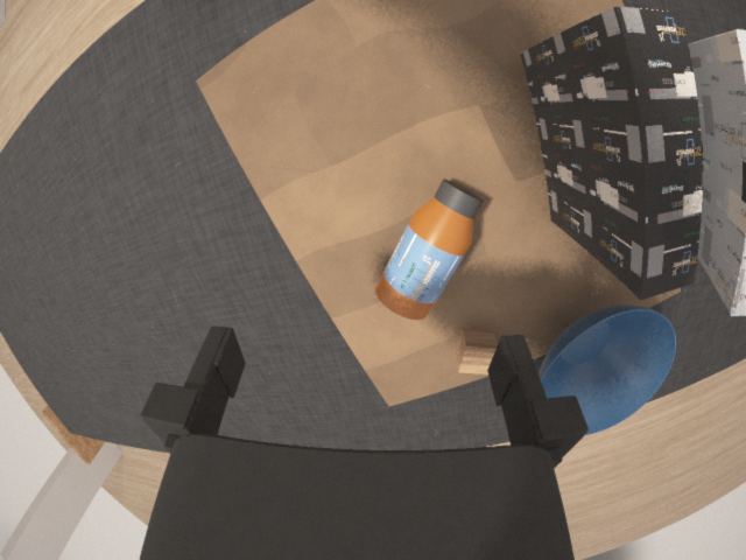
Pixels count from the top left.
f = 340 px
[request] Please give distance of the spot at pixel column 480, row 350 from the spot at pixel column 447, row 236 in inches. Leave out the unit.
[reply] 4.2
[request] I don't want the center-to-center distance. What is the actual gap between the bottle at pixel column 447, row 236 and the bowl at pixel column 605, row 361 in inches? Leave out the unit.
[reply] 3.8
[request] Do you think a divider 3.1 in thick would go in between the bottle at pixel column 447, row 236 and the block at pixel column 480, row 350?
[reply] No.
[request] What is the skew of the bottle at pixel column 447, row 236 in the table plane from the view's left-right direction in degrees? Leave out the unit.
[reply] 66
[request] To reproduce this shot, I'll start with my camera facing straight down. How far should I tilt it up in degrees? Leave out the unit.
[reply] 27
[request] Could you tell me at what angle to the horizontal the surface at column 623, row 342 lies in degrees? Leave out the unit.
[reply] 45
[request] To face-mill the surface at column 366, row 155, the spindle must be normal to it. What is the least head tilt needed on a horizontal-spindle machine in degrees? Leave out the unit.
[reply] 90
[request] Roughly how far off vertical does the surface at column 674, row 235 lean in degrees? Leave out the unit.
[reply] 90
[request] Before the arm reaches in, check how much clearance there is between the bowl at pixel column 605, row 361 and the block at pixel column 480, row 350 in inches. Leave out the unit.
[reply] 1.5
